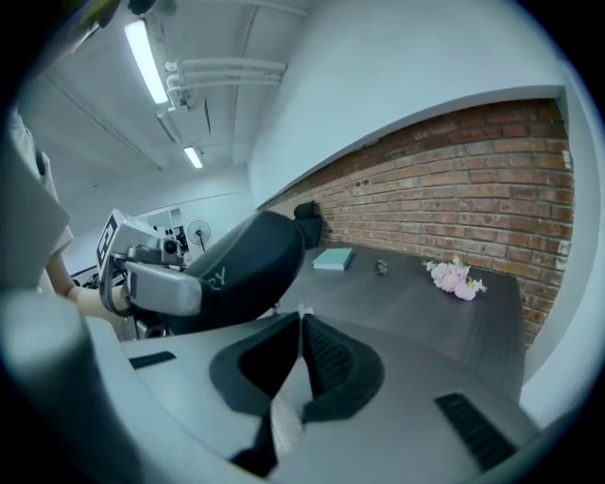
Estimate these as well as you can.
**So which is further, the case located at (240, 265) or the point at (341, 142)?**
The point at (341, 142) is more distant.

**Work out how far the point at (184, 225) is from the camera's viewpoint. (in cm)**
The point at (184, 225) sits about 366.3 cm away.

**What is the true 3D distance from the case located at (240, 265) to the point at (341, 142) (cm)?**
roughly 96.5 cm

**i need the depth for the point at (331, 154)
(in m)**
About 0.880 m from the camera.

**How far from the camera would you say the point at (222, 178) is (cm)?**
It's 389.8 cm away.

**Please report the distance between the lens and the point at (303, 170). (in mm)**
Estimated at 1240 mm.

